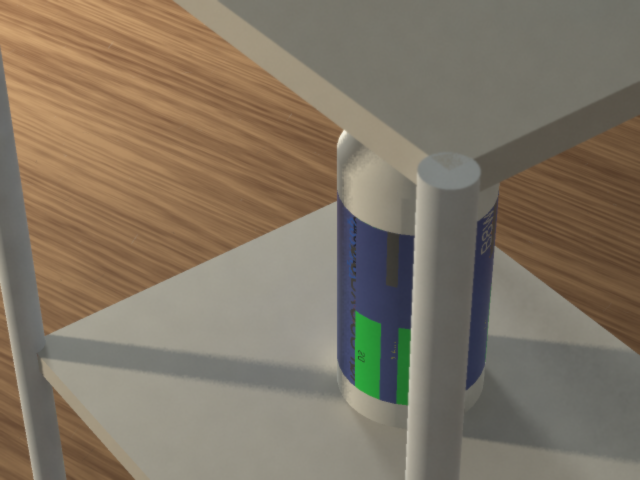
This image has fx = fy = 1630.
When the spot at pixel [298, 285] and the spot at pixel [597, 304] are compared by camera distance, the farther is the spot at pixel [597, 304].
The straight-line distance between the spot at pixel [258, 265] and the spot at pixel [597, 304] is 0.49 m.
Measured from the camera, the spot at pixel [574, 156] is 1.41 m away.
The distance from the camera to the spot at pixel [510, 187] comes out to 1.37 m.
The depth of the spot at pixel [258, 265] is 0.84 m.
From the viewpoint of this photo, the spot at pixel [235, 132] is 1.44 m away.
